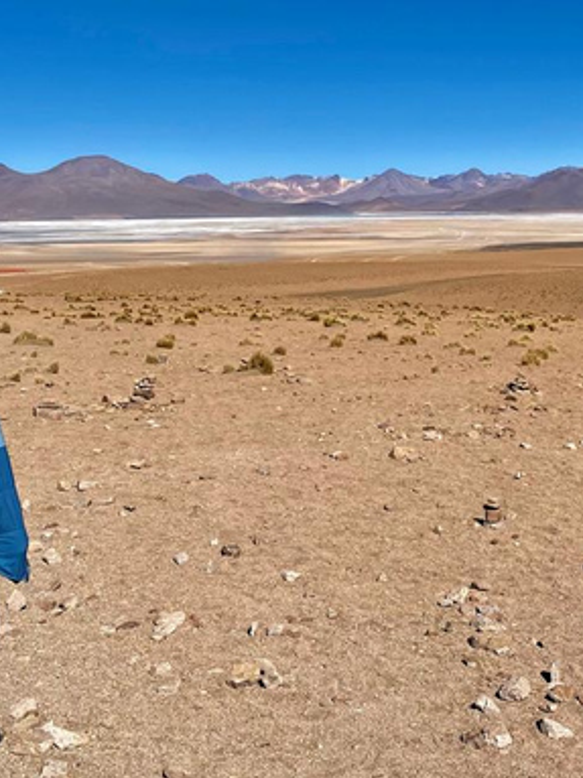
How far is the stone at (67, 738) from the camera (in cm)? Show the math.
Edge pixels: (41, 727), (86, 744)
Real span ≈ 24.4 cm
Apparent span = √((86 - 41)² + (744 - 727)²) = 48 px
Focal length ≈ 890 px
Distance = focal length · real span / apparent span = 890 · 24.4 / 48 = 452.4 cm
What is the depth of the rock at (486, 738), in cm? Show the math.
Edge pixels: (459, 739), (513, 740)
Real span ≈ 28.3 cm
Apparent span = √((513 - 459)² + (740 - 739)²) = 54 px
Distance = focal length · real span / apparent span = 890 · 28.3 / 54 = 466.4 cm
